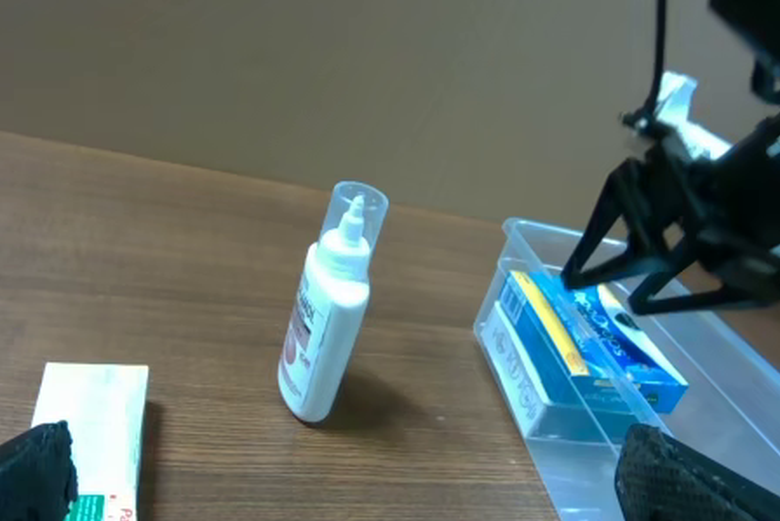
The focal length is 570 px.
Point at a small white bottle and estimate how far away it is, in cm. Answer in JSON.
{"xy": [335, 291], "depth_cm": 28.8}
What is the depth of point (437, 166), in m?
0.630
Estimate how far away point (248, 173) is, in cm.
60.1
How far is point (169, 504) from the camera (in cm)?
26.5
